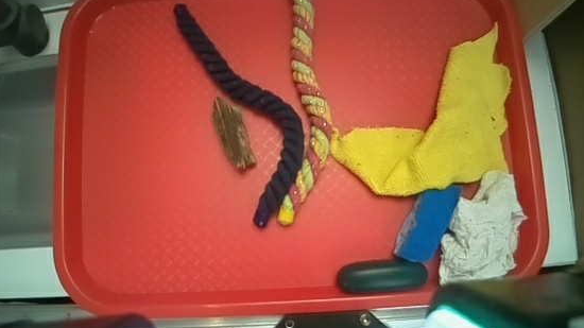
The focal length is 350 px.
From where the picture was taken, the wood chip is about 287 millimetres away.
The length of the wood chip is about 66 millimetres.
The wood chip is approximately 23 millimetres in width.
